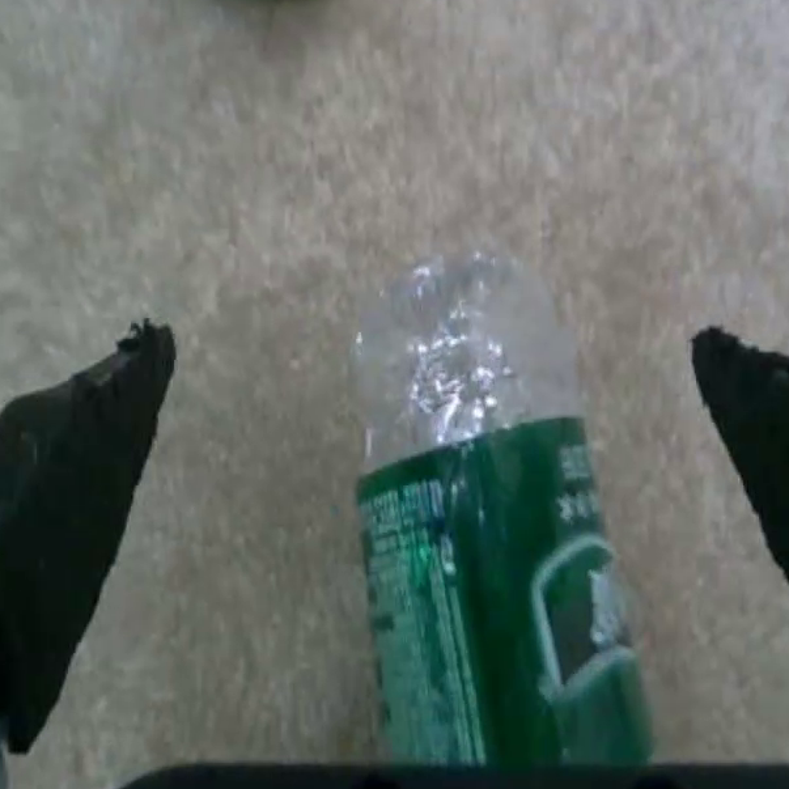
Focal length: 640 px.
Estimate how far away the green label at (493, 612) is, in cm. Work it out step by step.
True span ≈ 4.7 cm
Edges: (374, 638), (616, 586)
Span in pixels = sqrt((616 - 374)^2 + (638 - 586)^2) = 248 px
Depth = focal length * true span / span in pixels = 640 * 4.7 / 248 = 12.1 cm
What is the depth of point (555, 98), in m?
0.23
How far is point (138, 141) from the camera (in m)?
0.20
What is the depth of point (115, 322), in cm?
18.1
